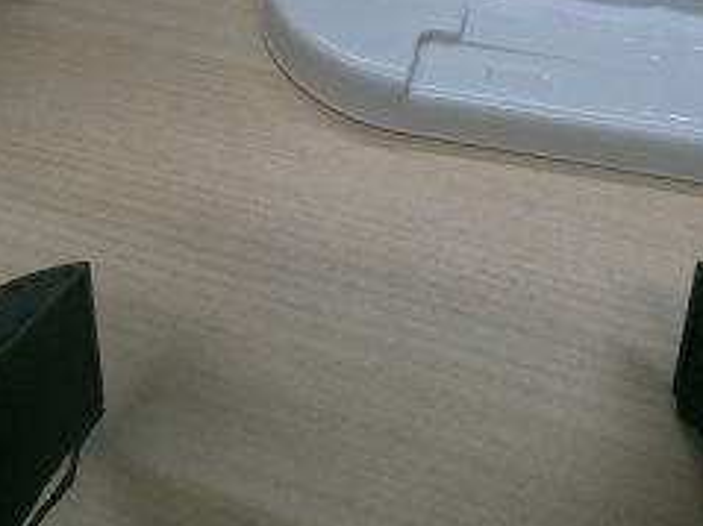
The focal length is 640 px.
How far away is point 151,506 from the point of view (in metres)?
0.10

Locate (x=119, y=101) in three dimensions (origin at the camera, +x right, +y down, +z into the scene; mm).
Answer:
(-50, -35, 134)

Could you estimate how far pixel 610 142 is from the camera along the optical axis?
0.392 feet

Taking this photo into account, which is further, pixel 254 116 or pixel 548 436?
pixel 254 116

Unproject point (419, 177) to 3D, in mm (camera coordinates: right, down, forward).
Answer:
(13, -16, 124)

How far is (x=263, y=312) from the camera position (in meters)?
0.11

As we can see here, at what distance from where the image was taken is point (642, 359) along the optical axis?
106mm

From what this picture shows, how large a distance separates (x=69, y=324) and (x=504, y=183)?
8.3 centimetres

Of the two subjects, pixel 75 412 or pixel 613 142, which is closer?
pixel 75 412

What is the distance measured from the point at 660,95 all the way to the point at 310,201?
6.9 centimetres

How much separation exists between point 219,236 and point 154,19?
62mm

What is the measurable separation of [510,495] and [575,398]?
19mm

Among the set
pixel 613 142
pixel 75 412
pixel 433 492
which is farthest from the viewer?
pixel 613 142

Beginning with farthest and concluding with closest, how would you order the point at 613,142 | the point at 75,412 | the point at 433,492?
the point at 613,142 → the point at 433,492 → the point at 75,412

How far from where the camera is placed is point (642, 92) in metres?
0.12

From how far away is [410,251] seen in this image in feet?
0.38

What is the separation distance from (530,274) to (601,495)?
3.7 cm

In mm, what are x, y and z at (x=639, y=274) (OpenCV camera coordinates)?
(50, 2, 113)

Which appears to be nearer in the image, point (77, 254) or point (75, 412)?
point (75, 412)

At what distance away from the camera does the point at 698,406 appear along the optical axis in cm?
9.2

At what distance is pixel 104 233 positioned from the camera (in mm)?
119

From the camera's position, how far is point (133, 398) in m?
0.10

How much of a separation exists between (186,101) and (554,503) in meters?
0.10
